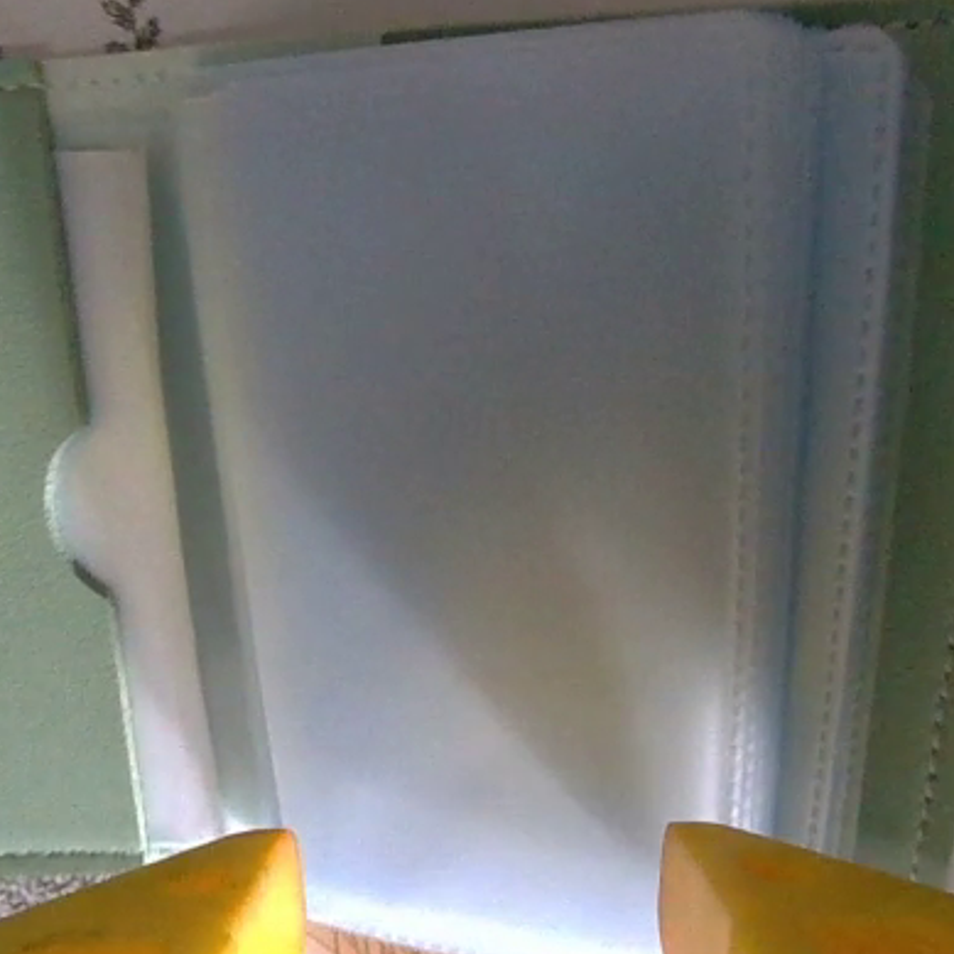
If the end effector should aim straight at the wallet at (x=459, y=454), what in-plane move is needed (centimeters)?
Left by 0.2 cm / up by 3.6 cm.
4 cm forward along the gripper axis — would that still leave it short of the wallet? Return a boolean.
False
